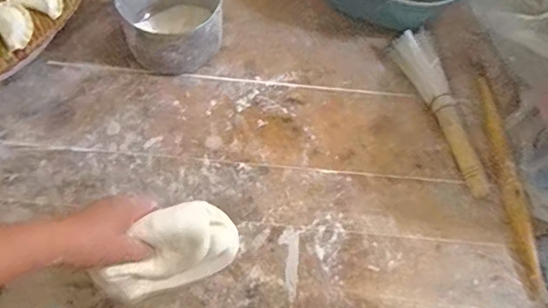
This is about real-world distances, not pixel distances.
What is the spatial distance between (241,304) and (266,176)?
0.17 metres

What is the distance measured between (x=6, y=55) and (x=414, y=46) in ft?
1.75

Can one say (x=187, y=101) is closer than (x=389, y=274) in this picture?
No

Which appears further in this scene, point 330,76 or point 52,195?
point 330,76

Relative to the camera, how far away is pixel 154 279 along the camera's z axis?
52.0 cm

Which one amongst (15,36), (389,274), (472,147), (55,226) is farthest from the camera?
(472,147)

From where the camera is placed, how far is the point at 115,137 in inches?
25.26

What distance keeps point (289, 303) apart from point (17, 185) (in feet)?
1.22

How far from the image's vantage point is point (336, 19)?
30.10 inches

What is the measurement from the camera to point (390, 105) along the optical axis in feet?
2.28

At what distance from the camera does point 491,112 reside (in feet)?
2.26

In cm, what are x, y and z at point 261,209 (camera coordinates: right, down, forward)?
(-1.7, 7.1, 61.0)

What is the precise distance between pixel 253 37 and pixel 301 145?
0.20m

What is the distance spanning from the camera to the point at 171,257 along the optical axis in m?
0.51

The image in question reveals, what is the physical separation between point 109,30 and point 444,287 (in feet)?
1.91

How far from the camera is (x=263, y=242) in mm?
593

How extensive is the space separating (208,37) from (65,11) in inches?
7.19

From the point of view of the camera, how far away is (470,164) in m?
0.64

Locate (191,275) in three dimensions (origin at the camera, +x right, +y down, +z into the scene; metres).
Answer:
(-0.094, 0.138, 0.542)

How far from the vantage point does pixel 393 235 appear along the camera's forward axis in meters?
0.61

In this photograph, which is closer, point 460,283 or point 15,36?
point 15,36

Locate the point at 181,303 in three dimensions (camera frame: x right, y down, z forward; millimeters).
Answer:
(-107, 174, 553)

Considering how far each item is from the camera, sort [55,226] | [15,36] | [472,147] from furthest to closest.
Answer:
[472,147], [15,36], [55,226]
